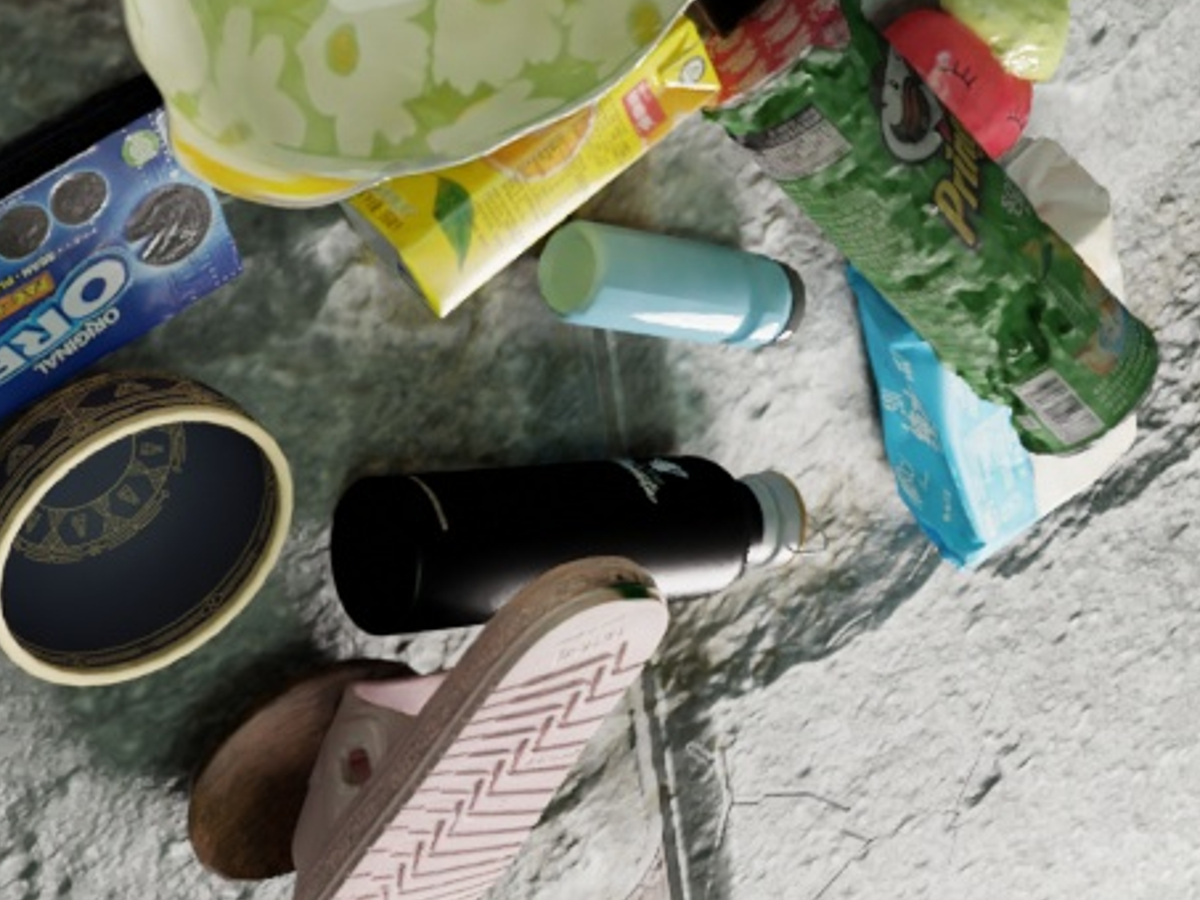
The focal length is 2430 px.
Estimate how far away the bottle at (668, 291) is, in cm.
96.9
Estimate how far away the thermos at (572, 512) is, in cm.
99.4
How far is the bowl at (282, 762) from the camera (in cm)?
98.0
